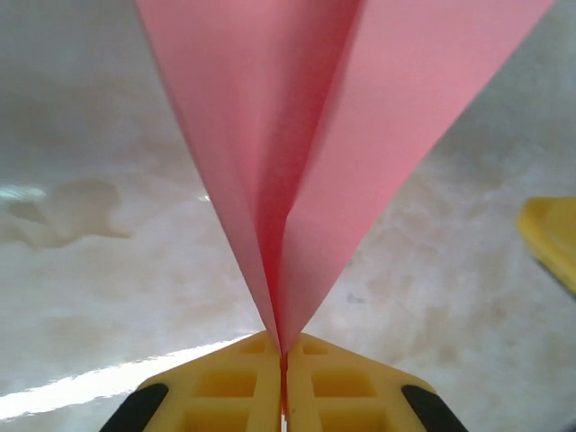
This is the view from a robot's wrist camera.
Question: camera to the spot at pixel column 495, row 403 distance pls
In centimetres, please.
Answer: 33.1 centimetres.

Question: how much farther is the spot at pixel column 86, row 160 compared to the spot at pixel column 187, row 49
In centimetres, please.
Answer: It's 3.4 centimetres deeper.

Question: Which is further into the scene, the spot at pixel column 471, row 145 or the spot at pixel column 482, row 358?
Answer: The spot at pixel column 482, row 358 lies farther out.

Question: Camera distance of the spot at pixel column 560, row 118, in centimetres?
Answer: The camera is 32.4 centimetres from the spot at pixel column 560, row 118.

